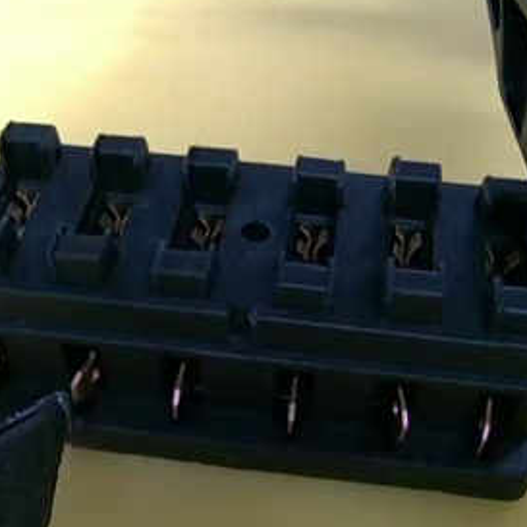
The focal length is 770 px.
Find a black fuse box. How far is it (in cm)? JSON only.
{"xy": [309, 319], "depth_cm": 10.8}
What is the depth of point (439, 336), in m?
0.107
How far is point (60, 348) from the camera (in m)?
0.115
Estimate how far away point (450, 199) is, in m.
0.124
